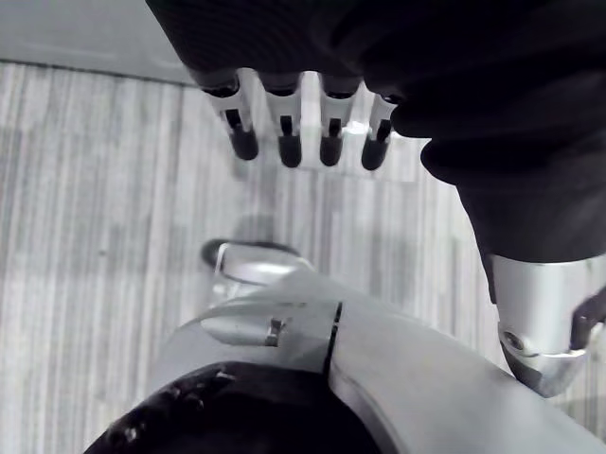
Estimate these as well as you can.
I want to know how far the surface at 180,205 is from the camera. Its depth is about 54.8 cm.
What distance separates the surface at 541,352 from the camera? 10.8 cm from the camera.
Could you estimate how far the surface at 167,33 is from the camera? About 7.5 cm.
